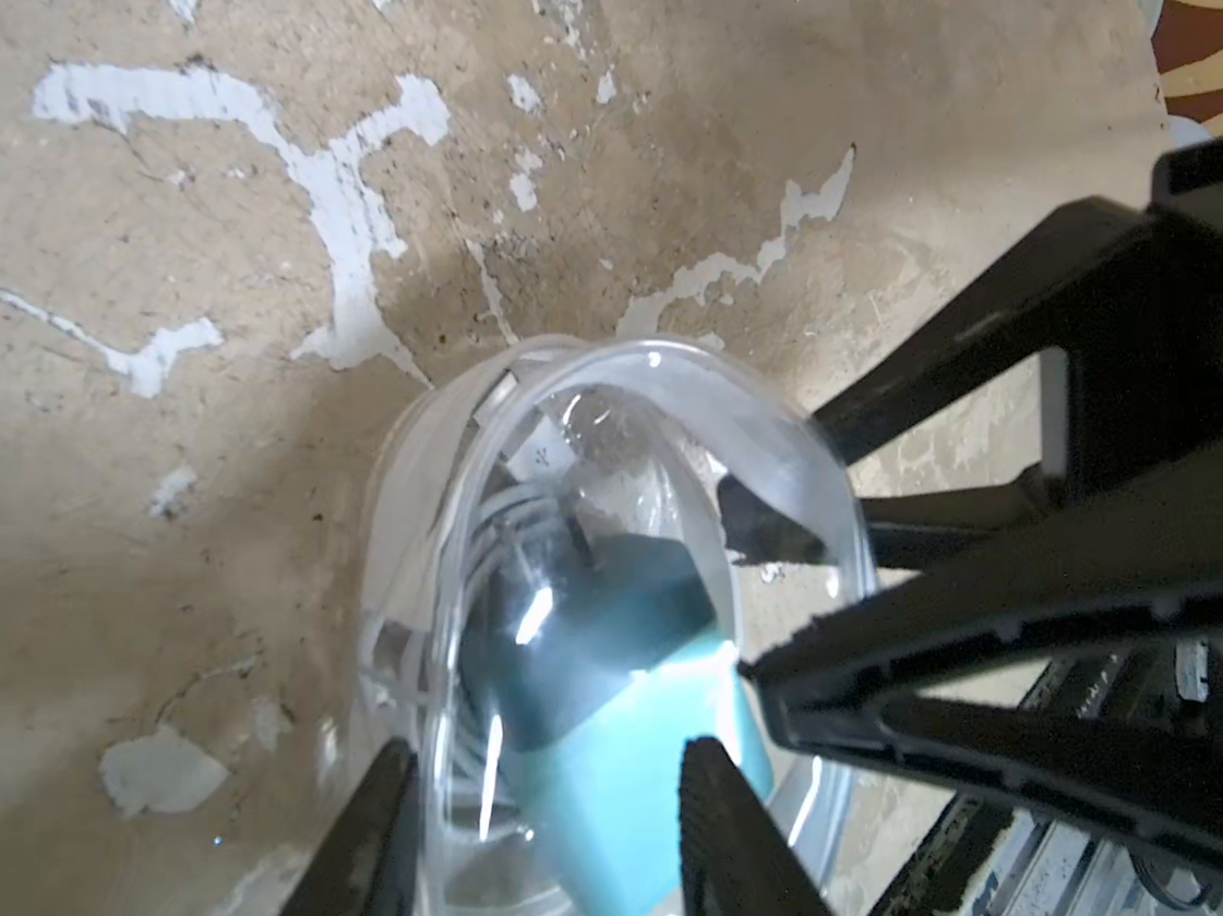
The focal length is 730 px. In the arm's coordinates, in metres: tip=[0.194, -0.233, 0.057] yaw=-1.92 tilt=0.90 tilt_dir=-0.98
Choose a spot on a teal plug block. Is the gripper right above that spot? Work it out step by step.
Teal plug block: pixel (626, 743)
Where the gripper would land: (480, 752)
Error right in the image ≈ 0.018 m
Error up in the image ≈ 0.000 m
Image right, in the arm's axes = (cos(yaw), sin(yaw)) = (cos(-1.92), sin(-1.92)) = (-0.342, -0.940)
Image up, in the arm's axes = (-sin(yaw), cos(yaw)) = (0.940, -0.342)
Move = error right * image right + error up * image up = 0.018 * (-0.342, -0.940) + 0.000 * (0.940, -0.342) = (-0.006, -0.017) m
New position = tip + move = (0.194, -0.233) + (-0.006, -0.017) = (0.188, -0.250) m
Distance to move = sqrt((-0.006)^2 + (-0.017)^2) = 0.018 m
Lined up (within 0.02 m)? 0.018 < 0.02, so yes
